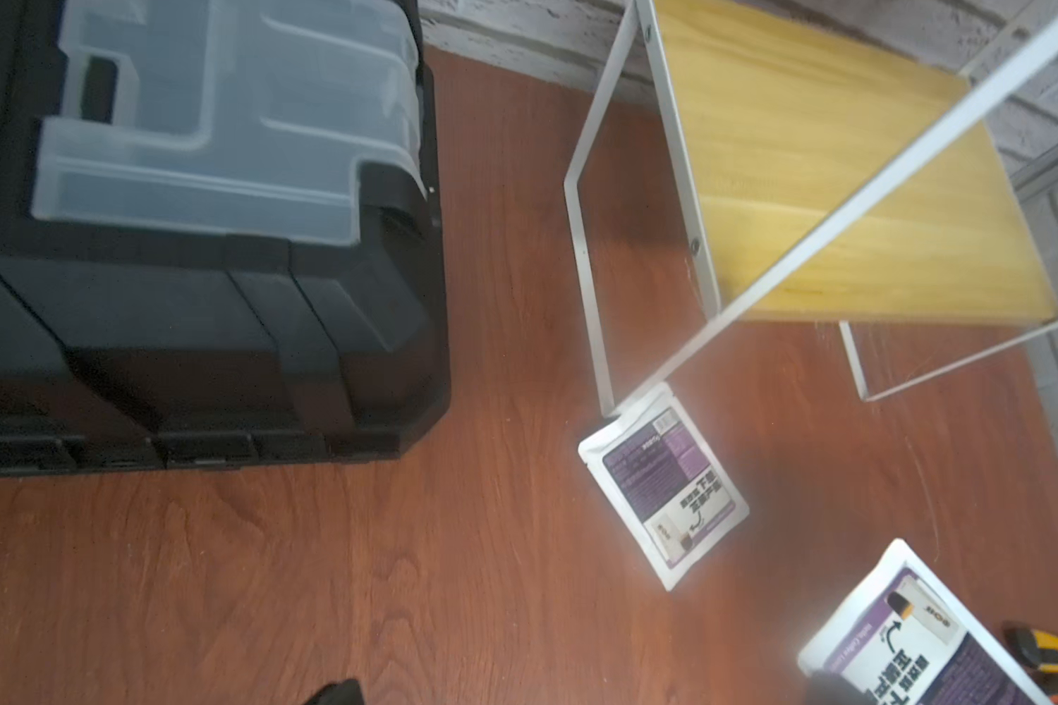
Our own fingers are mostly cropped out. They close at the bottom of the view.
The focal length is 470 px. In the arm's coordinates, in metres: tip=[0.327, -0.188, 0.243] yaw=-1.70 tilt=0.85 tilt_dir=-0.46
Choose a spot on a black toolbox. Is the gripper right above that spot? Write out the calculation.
Black toolbox: at (116, 347)
Where the gripper would land: (464, 623)
Offset right in the picture ≈ -0.124 m
Offset up in the picture ≈ 0.082 m
Picture right, in the arm's axes = (cos(yaw), sin(yaw)) = (cos(-1.70), sin(-1.70)) = (-0.129, -0.992)
Picture up, in the arm's axes = (-sin(yaw), cos(yaw)) = (0.992, -0.129)
Move = offset right * picture right + offset up * picture up = -0.124 * (-0.129, -0.992) + 0.082 * (0.992, -0.129) = (0.097, 0.112) m
Target = tip + move = (0.327, -0.188) + (0.097, 0.112) = (0.424, -0.076) m
Distance to move = sqrt(0.097^2 + 0.112^2) = 0.148 m
Lined up (within 0.02 m)? 0.148 >= 0.02, so no
